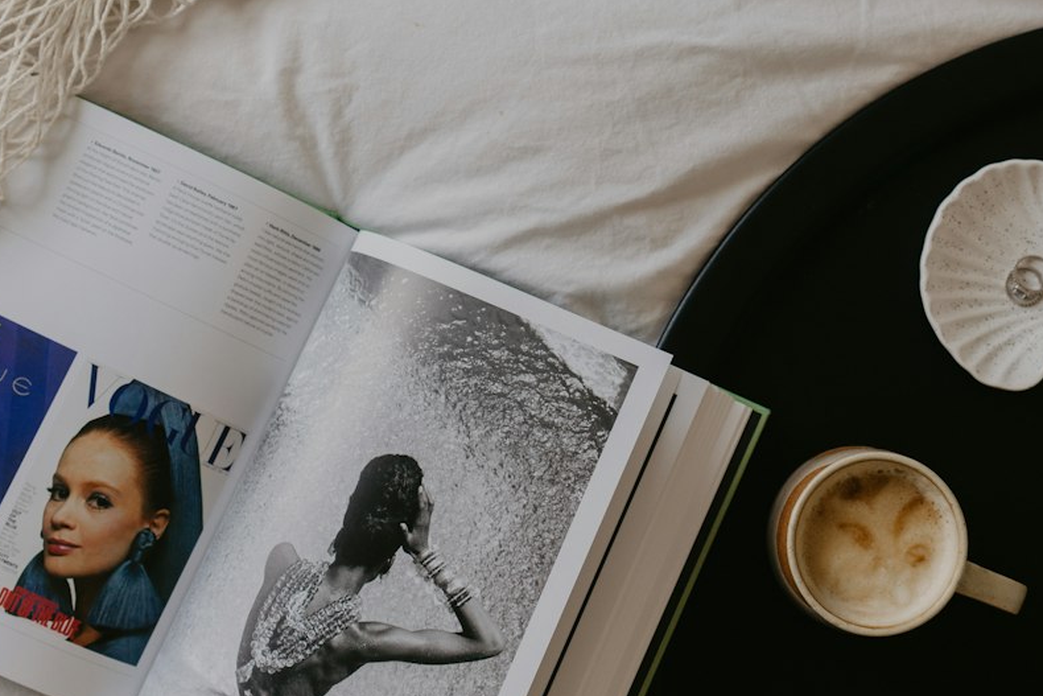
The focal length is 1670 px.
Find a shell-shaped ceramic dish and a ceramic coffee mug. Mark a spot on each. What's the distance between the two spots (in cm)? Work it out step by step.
Shell-shaped ceramic dish: at (1017, 272), depth ≈ 77.2 cm
Ceramic coffee mug: at (878, 544), depth ≈ 73.7 cm
Gap in the image plane ≈ 13.8 cm
Depth gap = 77.2 - 73.7 = 3.5 cm
Distance = √(gap in the image plane² + depth gap²) = √(13.8² + 3.5²) = 14.2 cm
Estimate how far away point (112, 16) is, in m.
0.80
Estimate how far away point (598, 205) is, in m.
0.79
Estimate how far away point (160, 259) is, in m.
0.78
